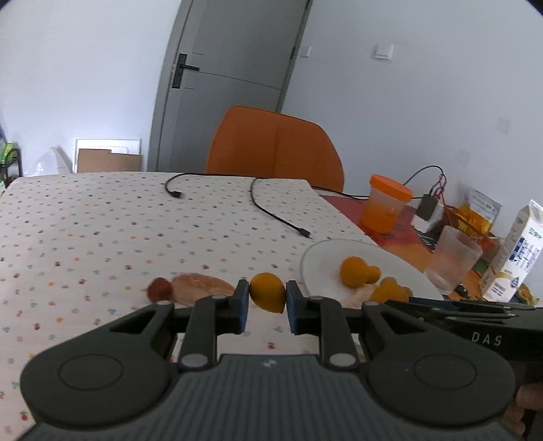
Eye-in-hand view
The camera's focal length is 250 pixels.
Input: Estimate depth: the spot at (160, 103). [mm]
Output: I'd estimate 1387 millimetres.
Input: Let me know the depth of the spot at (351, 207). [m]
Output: Roughly 0.626 metres.
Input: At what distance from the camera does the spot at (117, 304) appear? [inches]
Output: Roughly 7.9 inches.
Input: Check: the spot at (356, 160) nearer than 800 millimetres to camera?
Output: no
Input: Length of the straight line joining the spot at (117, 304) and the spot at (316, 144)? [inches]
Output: It's about 31.7 inches.
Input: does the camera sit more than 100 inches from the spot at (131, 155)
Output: no
